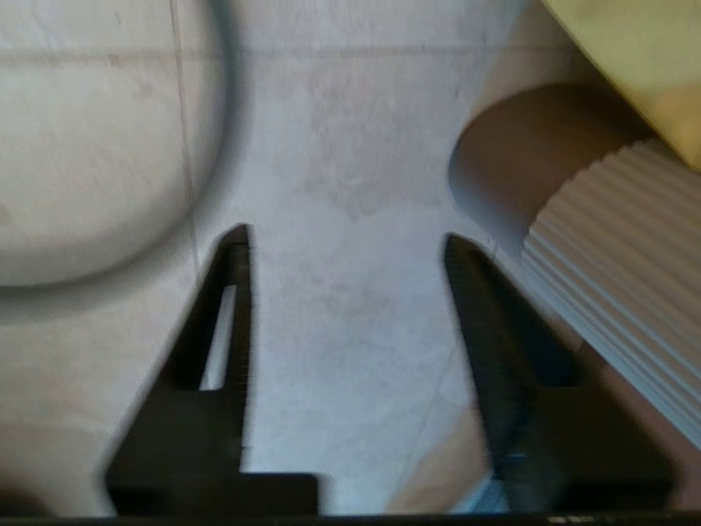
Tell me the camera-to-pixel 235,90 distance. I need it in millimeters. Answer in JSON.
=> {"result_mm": 288}
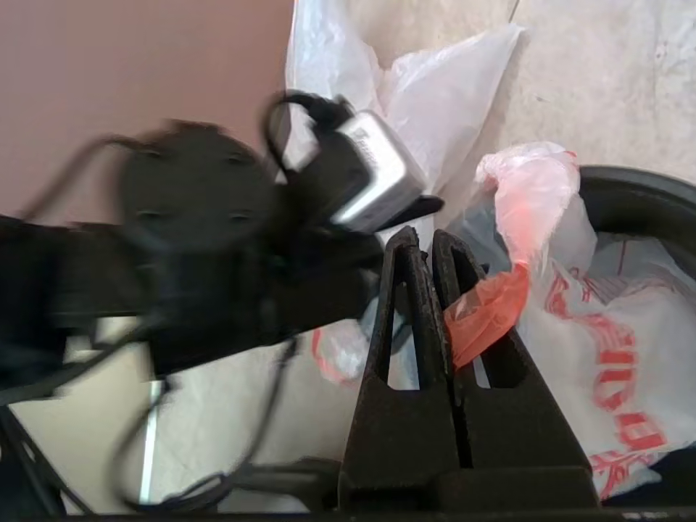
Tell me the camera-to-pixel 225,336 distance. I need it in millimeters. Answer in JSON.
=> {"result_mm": 237}
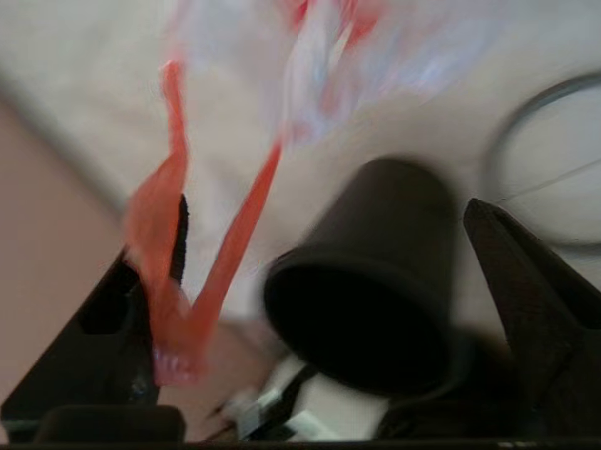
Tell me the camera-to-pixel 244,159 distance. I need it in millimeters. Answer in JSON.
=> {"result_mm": 744}
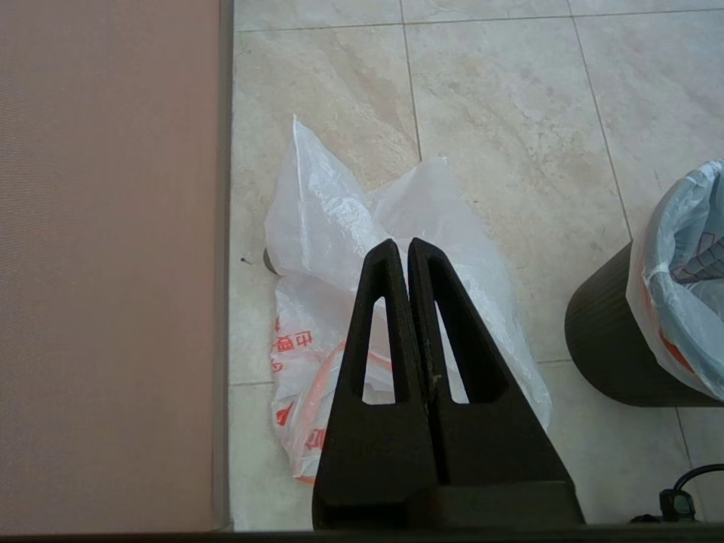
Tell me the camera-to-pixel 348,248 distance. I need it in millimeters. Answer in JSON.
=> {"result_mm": 553}
